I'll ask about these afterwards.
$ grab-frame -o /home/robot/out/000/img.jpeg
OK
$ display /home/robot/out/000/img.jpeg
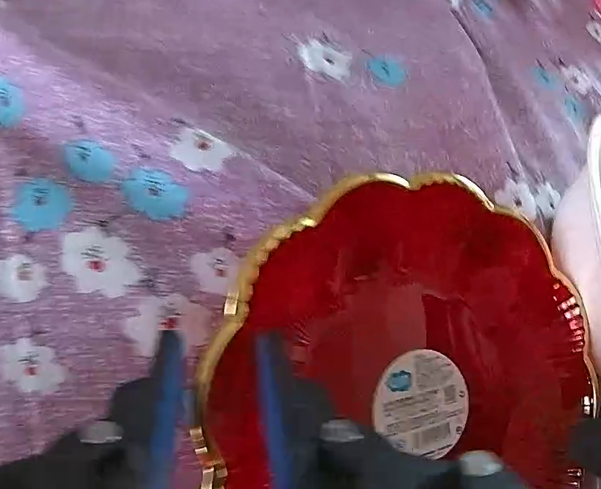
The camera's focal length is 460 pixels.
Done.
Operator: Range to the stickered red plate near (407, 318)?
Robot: Looks like 167 mm.
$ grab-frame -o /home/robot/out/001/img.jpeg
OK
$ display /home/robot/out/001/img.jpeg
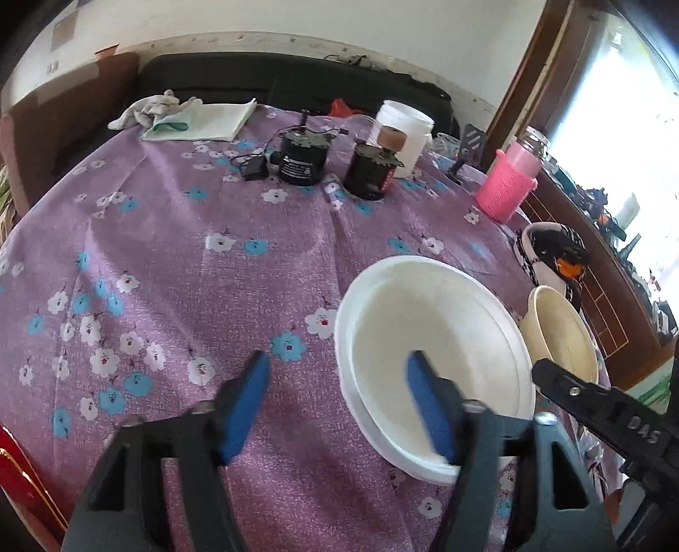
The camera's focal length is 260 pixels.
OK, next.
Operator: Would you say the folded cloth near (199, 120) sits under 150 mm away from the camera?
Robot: No
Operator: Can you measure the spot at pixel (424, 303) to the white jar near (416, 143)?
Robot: My estimate is 272 mm.
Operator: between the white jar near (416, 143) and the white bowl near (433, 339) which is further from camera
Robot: The white jar is more distant.
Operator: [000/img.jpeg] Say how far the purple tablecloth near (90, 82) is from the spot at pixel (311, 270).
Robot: I'd say 104 mm.
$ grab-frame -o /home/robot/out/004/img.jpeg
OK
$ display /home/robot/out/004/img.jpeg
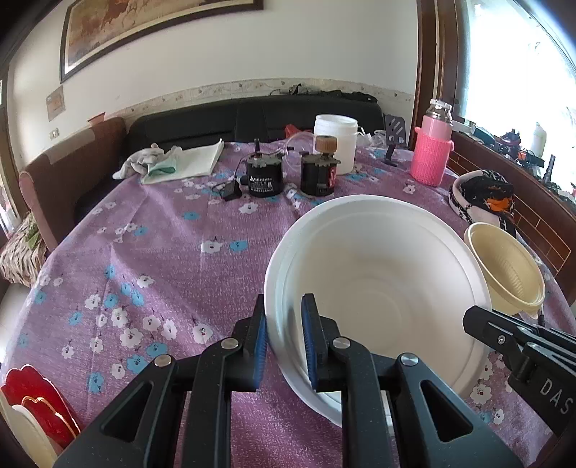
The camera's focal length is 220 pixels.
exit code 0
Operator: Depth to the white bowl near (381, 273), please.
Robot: I'd estimate 164 mm.
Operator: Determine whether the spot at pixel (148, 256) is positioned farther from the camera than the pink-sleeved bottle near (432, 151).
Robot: No
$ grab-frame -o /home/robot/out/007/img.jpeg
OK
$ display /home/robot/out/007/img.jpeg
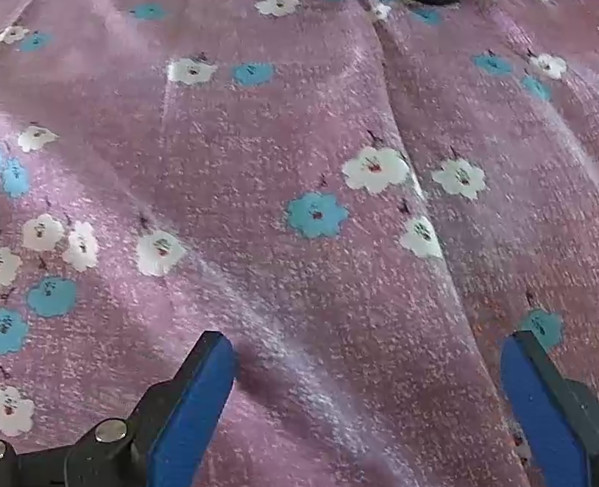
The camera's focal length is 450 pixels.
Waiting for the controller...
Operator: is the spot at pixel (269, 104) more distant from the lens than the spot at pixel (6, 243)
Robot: Yes
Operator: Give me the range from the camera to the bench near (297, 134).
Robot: Maybe 197 mm.
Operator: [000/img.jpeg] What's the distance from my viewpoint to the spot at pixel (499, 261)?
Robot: Estimated at 173 mm.
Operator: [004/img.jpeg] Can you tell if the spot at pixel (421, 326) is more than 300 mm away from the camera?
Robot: No
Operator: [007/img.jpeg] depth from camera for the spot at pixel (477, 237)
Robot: Looks like 175 mm.
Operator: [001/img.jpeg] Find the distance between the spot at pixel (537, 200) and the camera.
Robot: 866 mm from the camera.
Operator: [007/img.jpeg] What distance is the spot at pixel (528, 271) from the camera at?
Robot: The camera is 166 mm from the spot at pixel (528, 271).
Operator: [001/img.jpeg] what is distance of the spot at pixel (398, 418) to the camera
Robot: About 153 mm.
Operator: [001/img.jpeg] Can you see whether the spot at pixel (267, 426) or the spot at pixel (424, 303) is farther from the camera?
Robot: The spot at pixel (424, 303) is the farther one.
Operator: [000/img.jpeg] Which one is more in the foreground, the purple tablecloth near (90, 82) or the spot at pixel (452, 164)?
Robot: The purple tablecloth near (90, 82) is nearer the lens.
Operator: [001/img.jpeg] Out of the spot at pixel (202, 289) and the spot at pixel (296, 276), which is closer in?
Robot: The spot at pixel (202, 289) is nearer.
